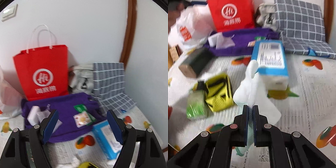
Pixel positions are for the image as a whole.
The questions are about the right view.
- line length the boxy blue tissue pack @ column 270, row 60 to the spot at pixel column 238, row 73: 11 centimeters
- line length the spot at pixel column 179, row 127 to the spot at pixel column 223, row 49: 31 centimeters
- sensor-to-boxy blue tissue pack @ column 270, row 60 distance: 21 centimeters
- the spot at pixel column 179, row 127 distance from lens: 18 centimeters
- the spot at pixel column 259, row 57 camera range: 22 centimeters
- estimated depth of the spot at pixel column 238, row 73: 28 centimeters
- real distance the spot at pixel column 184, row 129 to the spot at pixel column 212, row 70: 22 centimeters
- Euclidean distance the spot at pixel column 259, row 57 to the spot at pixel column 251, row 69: 8 centimeters
